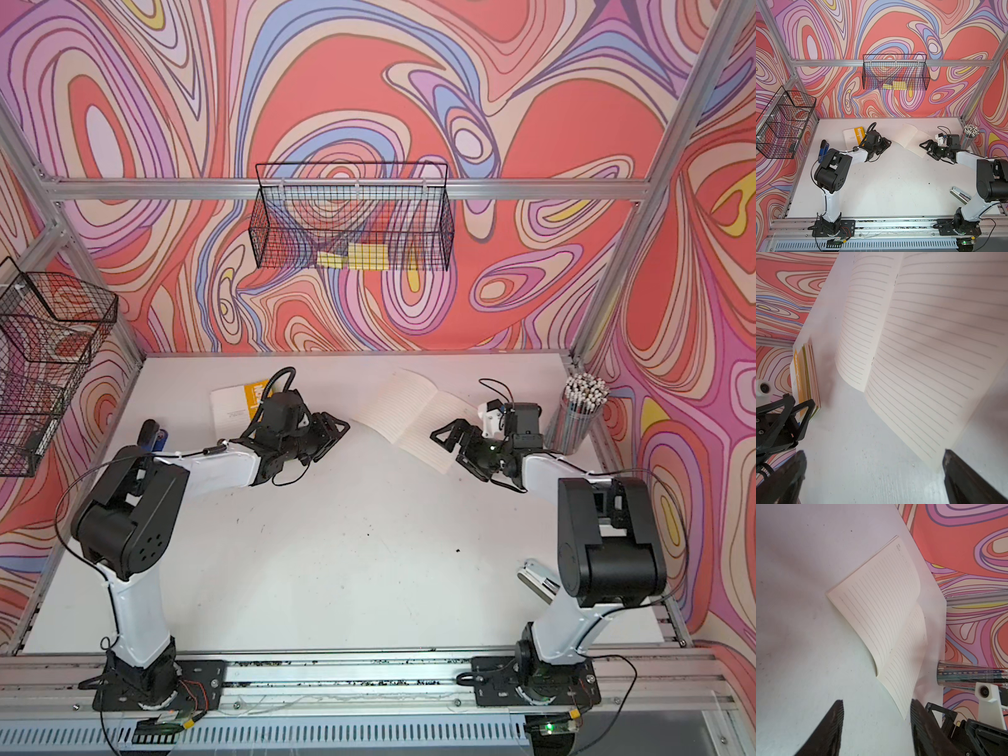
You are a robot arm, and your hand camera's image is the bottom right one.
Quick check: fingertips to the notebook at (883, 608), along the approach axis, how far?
0.149 m

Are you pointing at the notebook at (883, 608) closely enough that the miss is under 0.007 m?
No

